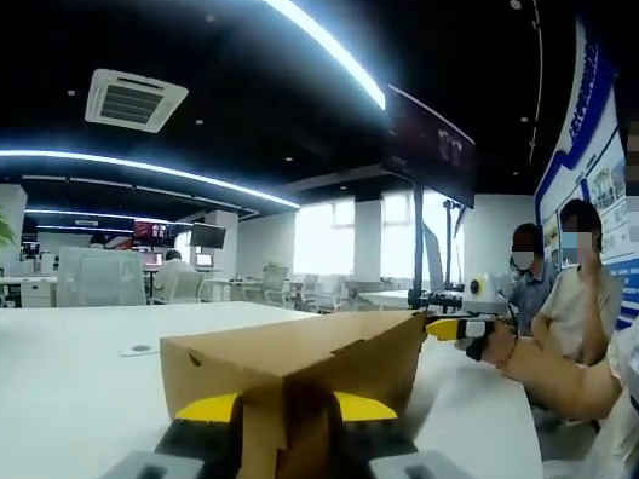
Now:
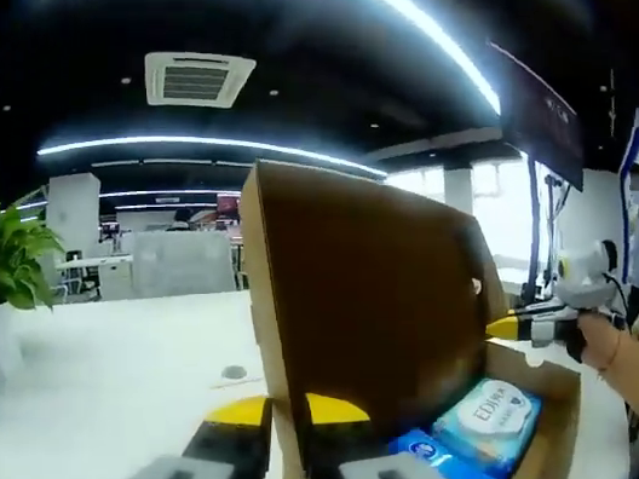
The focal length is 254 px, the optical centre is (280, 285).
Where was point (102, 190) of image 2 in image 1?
[27, 205]
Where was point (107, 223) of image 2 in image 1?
[27, 242]
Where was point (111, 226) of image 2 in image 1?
[32, 246]
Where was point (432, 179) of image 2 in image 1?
[343, 211]
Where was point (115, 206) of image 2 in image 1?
[37, 224]
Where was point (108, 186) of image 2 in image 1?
[33, 202]
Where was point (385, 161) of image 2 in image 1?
[298, 193]
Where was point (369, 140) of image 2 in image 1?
[284, 173]
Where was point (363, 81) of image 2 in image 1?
[284, 116]
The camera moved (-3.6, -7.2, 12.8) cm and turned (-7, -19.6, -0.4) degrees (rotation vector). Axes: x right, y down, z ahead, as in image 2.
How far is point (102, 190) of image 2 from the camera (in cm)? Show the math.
Same point in image 1: (27, 205)
Lens distortion: too large to triangulate
Depth by eye ≈ 398.2 cm
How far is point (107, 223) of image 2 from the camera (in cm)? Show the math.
Same point in image 1: (27, 242)
Lens distortion: too large to triangulate
Depth by eye ≈ 424.4 cm
